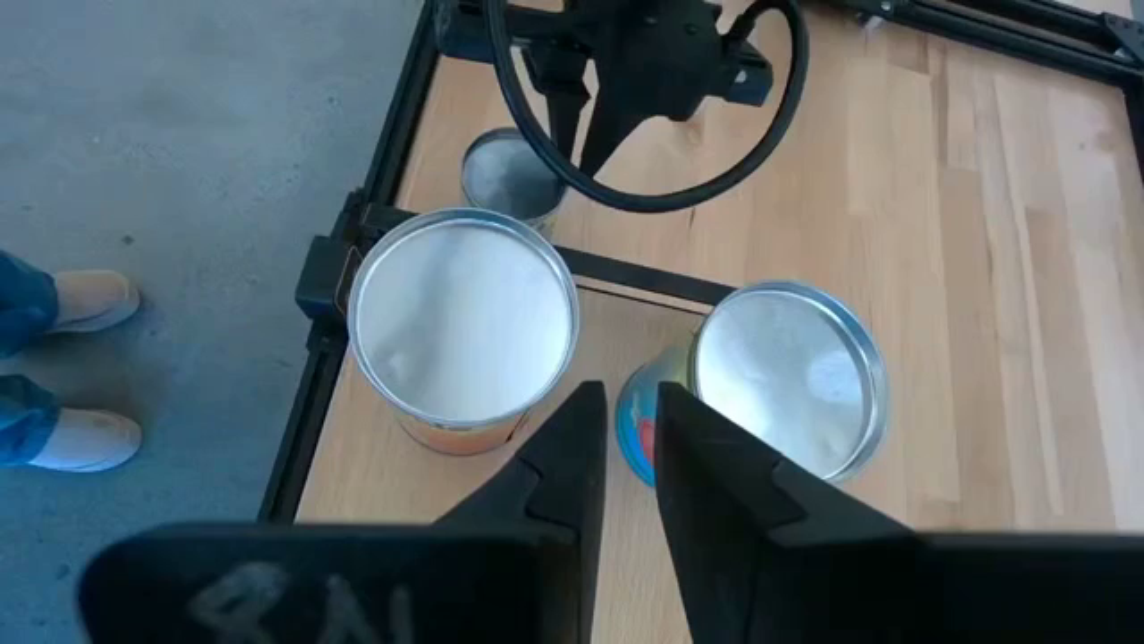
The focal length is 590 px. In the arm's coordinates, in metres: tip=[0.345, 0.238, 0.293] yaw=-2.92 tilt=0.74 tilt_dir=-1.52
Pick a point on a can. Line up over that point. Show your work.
Can: pixel (462, 296)
Spot straight below the gripper: (518, 511)
Gap right in the picture: about -0.036 m
Gap up in the picture: about 0.050 m
Picture right, in the arm's axes = (cos(yaw), sin(yaw)) = (cos(-2.92), sin(-2.92)) = (-0.976, -0.220)
Picture up, in the arm's axes = (-sin(yaw), cos(yaw)) = (0.220, -0.976)
Move = gap right * picture right + gap up * picture up = -0.036 * (-0.976, -0.220) + 0.050 * (0.220, -0.976) = (0.046, -0.041) m
New position = tip + move = (0.345, 0.238) + (0.046, -0.041) = (0.391, 0.197) m
Distance to move = sqrt(0.046^2 + (-0.041)^2) = 0.062 m
Lined up to begin with (within 0.02 m)? 0.062 >= 0.02, so no
